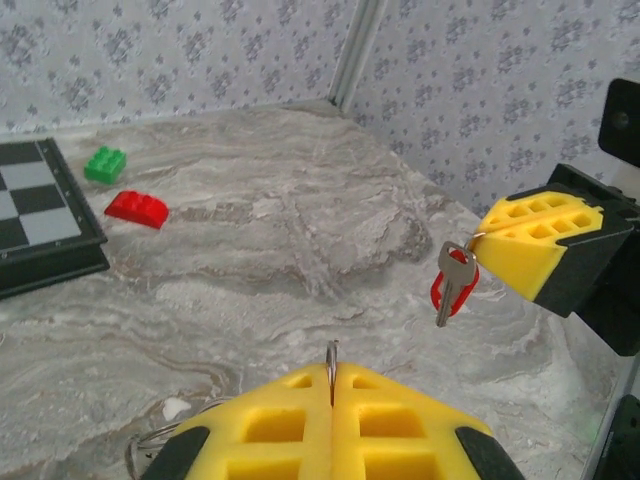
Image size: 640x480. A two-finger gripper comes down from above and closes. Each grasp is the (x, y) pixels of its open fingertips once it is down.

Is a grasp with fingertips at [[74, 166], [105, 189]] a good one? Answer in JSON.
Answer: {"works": false, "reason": "slips"}

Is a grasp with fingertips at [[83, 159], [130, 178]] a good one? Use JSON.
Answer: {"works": true}

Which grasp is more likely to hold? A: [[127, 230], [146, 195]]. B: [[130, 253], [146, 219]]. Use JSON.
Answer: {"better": "A", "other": "finger_hits_object"}

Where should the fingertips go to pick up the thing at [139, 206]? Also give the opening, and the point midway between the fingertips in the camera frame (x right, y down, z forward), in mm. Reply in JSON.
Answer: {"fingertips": [[105, 198], [173, 226]], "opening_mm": 88, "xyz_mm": [-219, -33, 460]}

